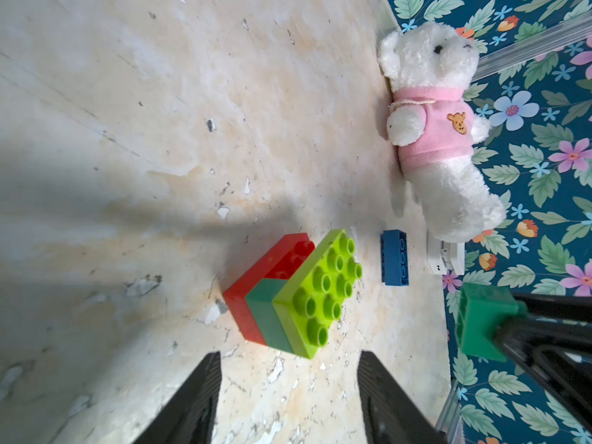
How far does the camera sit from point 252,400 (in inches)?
5.64

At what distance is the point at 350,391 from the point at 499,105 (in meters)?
0.73

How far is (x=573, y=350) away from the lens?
91 millimetres

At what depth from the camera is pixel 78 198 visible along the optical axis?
9.3 cm

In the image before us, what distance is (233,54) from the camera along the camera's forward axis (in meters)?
0.16

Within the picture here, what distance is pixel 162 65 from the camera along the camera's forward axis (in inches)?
4.85

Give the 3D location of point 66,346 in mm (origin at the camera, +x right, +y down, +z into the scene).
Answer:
(-81, 41, 86)

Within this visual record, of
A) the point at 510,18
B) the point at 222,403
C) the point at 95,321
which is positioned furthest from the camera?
the point at 510,18

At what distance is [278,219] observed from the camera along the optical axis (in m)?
0.18

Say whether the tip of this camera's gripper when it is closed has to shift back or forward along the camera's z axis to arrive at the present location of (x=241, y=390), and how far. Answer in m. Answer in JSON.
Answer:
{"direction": "forward", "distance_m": 0.043}

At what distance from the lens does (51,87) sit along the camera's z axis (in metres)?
0.09

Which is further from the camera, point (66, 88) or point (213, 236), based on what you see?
point (213, 236)

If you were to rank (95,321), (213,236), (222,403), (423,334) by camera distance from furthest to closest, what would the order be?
1. (423,334)
2. (213,236)
3. (95,321)
4. (222,403)

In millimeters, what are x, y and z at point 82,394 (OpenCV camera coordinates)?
(-77, 58, 88)

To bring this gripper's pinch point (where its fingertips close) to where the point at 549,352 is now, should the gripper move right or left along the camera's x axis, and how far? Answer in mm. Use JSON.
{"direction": "right", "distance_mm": 99}

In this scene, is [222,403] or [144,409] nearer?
[222,403]

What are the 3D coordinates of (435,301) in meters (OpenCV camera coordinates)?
(0.295, 0.158, 0.525)

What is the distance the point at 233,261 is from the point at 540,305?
0.493 feet

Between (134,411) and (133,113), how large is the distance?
119 millimetres

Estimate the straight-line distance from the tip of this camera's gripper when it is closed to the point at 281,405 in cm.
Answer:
9.1

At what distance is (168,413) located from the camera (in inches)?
2.43

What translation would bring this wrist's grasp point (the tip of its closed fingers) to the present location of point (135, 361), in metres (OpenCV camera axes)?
(-0.066, 0.003, 0.007)

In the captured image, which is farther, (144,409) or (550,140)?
(550,140)

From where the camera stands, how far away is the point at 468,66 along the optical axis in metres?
0.34

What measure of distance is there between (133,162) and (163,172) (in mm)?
13

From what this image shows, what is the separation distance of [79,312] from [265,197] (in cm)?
10.9

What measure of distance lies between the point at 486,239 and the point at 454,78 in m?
0.44
